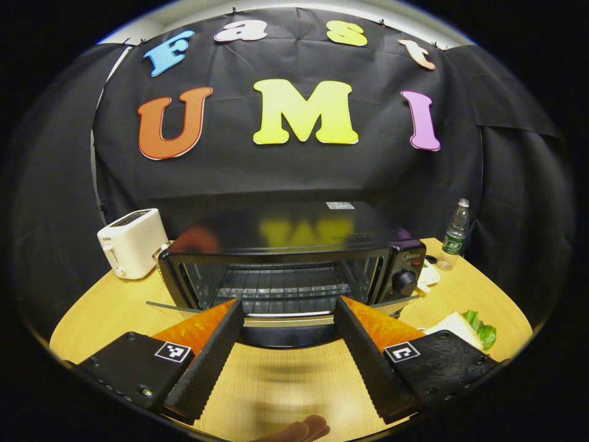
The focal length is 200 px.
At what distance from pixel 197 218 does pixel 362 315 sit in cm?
58.5

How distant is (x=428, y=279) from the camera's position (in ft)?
1.12

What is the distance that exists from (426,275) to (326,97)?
24.12 inches

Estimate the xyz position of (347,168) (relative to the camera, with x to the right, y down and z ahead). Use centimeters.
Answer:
(15.7, -17.7, 54.7)

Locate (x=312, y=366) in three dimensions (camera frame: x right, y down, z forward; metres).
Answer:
(0.026, 0.230, 0.200)

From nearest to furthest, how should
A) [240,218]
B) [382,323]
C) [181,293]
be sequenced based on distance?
1. [382,323]
2. [181,293]
3. [240,218]

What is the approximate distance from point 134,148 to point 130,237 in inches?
15.63

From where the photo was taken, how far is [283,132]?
1.640 ft

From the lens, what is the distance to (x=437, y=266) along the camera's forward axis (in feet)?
1.31

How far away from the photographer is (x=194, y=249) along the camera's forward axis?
0.19 metres

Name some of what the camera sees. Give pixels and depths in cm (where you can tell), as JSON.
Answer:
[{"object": "table", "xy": [282, 381]}, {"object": "water bottle", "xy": [456, 234]}, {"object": "sandwich", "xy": [469, 328]}, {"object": "white toaster", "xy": [132, 243], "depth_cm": 33.4}, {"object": "electric oven", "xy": [294, 261], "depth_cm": 18.7}]

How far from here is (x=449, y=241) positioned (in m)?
0.36

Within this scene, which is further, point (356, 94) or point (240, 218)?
point (356, 94)

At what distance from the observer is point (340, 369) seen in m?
0.19

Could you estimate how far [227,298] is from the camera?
29.5 cm

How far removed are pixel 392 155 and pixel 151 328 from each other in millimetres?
793

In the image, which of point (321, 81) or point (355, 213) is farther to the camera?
point (321, 81)

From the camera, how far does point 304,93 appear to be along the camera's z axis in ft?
1.56
